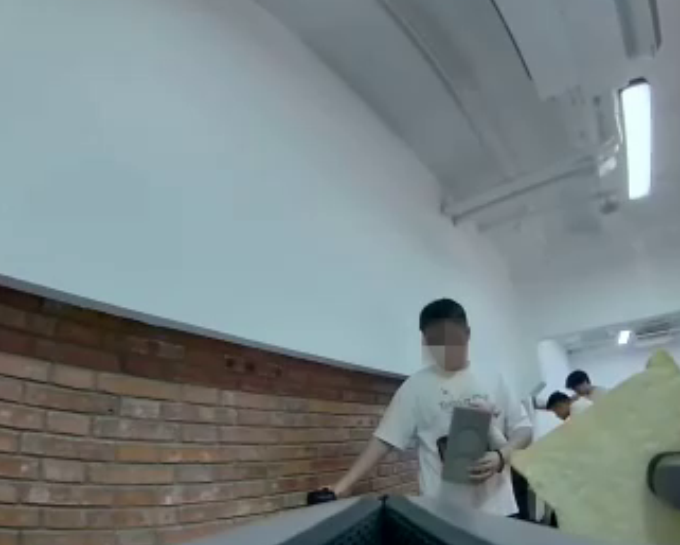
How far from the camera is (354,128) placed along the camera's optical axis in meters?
1.820

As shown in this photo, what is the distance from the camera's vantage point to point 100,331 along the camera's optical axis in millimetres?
757

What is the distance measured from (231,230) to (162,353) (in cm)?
42.1

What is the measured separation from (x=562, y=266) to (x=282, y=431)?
3.615 metres

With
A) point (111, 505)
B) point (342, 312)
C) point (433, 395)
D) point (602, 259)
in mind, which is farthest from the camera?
point (602, 259)

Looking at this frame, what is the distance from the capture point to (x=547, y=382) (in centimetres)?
316.7

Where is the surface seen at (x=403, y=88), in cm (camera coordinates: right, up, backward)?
(37.4, 120.2, -198.5)

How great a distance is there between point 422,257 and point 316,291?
0.966 meters

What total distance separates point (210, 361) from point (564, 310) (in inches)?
144.19

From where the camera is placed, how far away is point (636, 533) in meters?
0.084

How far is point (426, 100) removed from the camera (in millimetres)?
2056

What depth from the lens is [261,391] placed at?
3.384 feet

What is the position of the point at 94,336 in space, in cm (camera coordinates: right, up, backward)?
(-65.0, -13.4, -74.1)

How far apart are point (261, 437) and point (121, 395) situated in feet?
1.501

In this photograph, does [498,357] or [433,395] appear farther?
[498,357]

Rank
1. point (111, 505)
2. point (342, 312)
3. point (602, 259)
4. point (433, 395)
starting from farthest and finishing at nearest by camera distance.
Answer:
point (602, 259) > point (342, 312) > point (433, 395) > point (111, 505)

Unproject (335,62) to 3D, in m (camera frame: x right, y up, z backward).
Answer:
(-0.050, 1.253, -1.833)

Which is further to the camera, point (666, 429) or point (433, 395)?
point (433, 395)

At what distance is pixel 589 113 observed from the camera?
5.575ft

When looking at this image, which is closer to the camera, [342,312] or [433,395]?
[433,395]

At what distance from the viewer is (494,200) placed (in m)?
2.318

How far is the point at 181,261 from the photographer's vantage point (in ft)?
2.795

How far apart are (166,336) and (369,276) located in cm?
88.1
